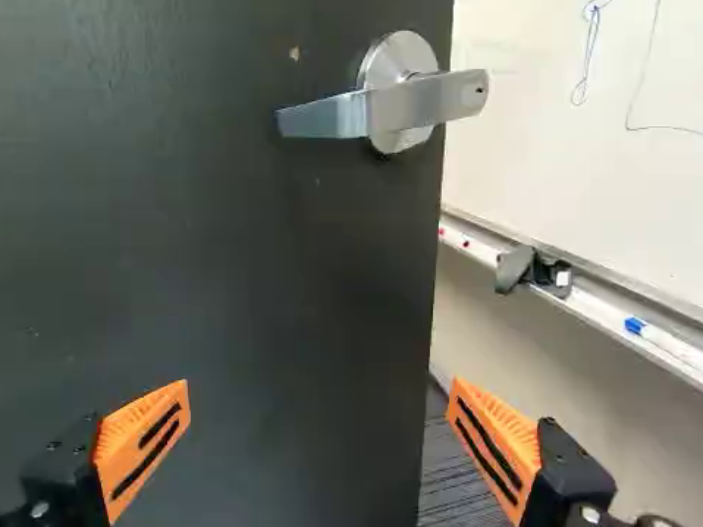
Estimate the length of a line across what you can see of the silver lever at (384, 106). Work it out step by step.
Actual size ≈ 7.0 cm
Opposite edges: (362, 62), (406, 147)
Size in the image = √((406 - 362)² + (147 - 62)²) = 96 px
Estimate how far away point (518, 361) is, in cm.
92.3
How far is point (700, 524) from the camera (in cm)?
57.1
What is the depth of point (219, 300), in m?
0.250
